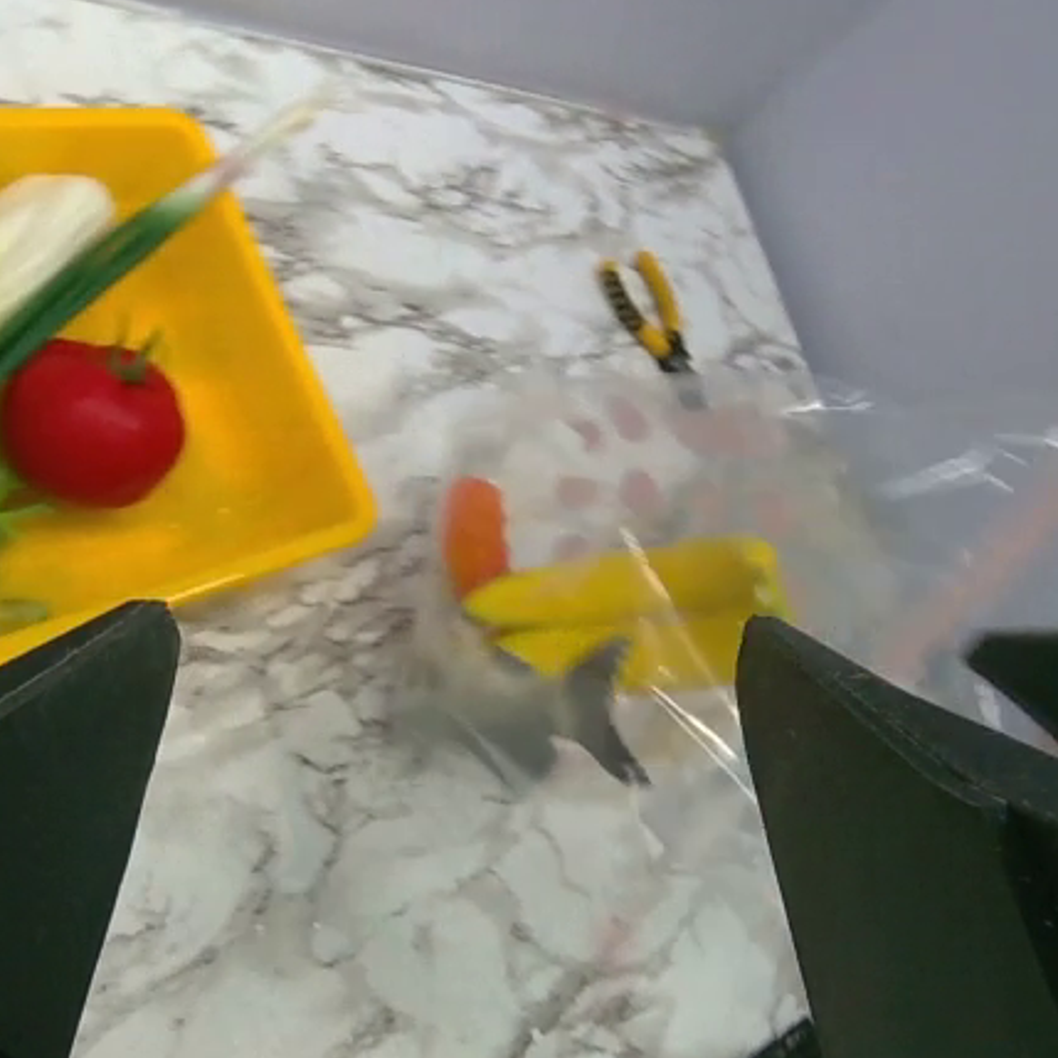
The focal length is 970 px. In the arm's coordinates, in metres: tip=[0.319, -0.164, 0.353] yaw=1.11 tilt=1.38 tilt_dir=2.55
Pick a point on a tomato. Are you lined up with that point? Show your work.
Tomato: pixel (90, 410)
Spot straight below the gripper: (15, 867)
Error right in the image ≈ -0.020 m, after correcting for the viewing angle (in raw pixels, the point is right of the landing spot)
Error up in the image ≈ 0.174 m
Image right, in the arm's axes = (cos(yaw), sin(yaw)) = (cos(1.11), sin(1.11)) = (0.445, 0.896)
Image up, in the arm's axes = (-sin(yaw), cos(yaw)) = (-0.896, 0.445)
Move = error right × image right + error up × image up = -0.020 × (0.445, 0.896) + 0.174 × (-0.896, 0.445) = (-0.165, 0.060) m
New position = tip + move = (0.319, -0.164) + (-0.165, 0.060) = (0.154, -0.104) m
Distance to move = √((-0.165)² + 0.060²) = 0.176 m
Lined up (within 0.02 m)? 0.176 ≥ 0.02, so no
